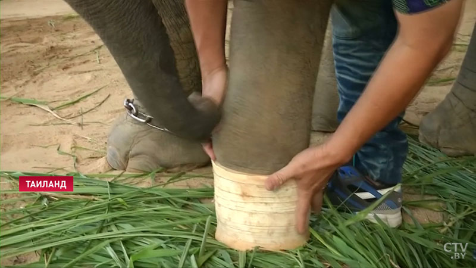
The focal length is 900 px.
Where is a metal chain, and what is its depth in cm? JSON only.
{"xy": [140, 114], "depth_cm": 291.6}
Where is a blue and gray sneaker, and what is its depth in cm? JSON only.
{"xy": [365, 195], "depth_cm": 258.4}
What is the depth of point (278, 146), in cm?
226.7
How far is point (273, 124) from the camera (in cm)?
224.8
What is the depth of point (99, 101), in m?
3.507
